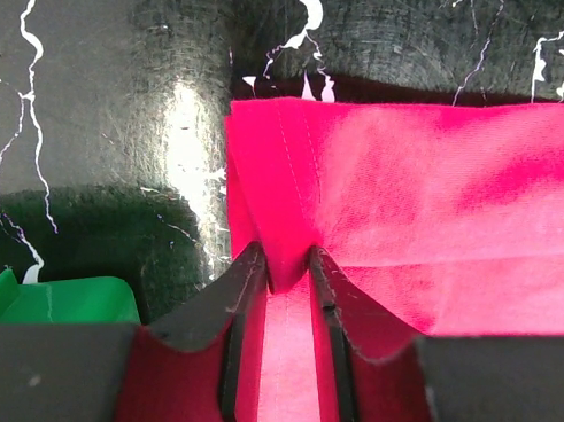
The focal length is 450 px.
The distance from the camera to pixel x=293, y=414 is 19.3 cm.
The distance from the camera to pixel x=250, y=296 is 9.9 cm.
The distance from the camera to pixel x=360, y=120 is 14.4 cm.
The distance from the camera to pixel x=155, y=198 is 15.9 cm.
The distance from the camera to pixel x=372, y=313 is 8.7 cm.
The distance from the camera to pixel x=64, y=4 is 13.2 cm.
The depth of pixel x=13, y=49 is 13.7 cm.
